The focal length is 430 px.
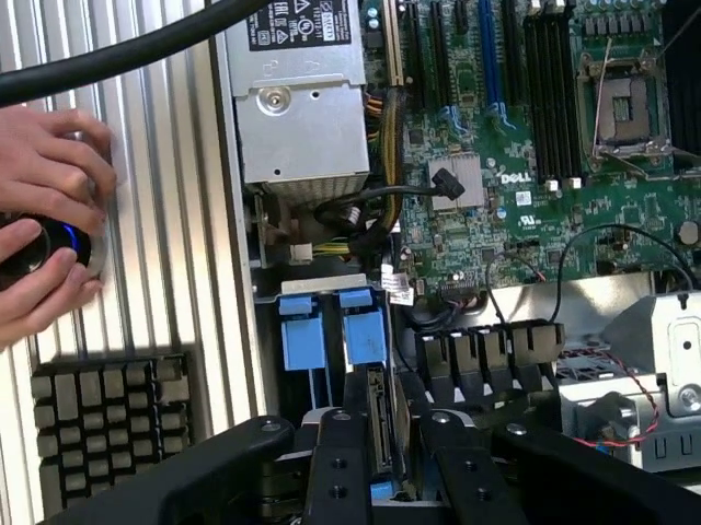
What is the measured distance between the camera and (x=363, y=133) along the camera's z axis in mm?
215

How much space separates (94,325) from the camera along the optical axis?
378 millimetres

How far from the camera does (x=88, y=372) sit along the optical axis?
34.3cm

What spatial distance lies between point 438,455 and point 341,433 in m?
0.023

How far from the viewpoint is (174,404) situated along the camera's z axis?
1.167 ft

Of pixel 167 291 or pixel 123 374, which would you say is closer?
pixel 123 374

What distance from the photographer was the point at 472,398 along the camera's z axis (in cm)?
29.0

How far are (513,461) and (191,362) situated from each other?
335 millimetres

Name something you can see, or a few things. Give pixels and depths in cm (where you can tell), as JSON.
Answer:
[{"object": "black controller", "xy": [33, 249], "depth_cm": 32.1}, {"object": "disk", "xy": [380, 446]}]

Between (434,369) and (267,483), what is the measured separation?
21.2cm

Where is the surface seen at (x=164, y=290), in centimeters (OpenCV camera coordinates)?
(-16.4, 2.1, 38.0)

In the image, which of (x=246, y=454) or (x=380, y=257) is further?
(x=380, y=257)

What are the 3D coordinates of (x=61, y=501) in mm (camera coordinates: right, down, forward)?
(-231, 189, 342)

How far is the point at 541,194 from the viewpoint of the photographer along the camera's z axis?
1.225ft

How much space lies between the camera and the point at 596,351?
357 millimetres

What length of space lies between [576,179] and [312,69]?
0.824 ft

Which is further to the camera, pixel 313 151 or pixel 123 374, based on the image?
pixel 123 374

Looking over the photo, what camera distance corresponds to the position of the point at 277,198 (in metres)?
0.253
